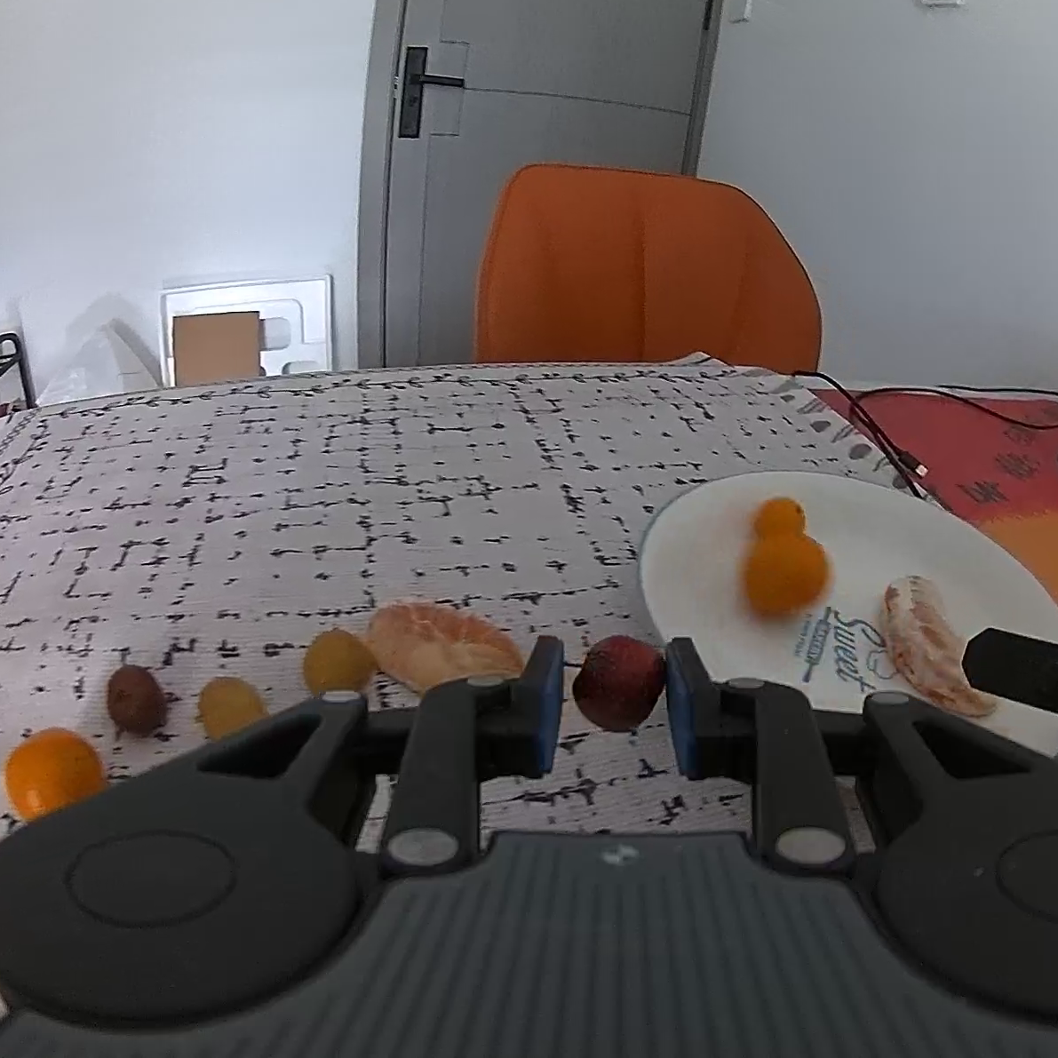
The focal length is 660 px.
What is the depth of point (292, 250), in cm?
143.0
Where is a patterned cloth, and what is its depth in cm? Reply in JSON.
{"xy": [357, 508], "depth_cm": 32.5}
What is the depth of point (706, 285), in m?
0.841
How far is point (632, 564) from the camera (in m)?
0.324
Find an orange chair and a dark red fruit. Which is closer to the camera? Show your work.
Orange chair: pixel (643, 277), depth: about 81.9 cm
Dark red fruit: pixel (619, 683), depth: about 13.4 cm
Comparison: 13.4 < 81.9
Closer to the camera: dark red fruit
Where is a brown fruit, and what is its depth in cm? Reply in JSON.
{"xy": [133, 698], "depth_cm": 18.3}
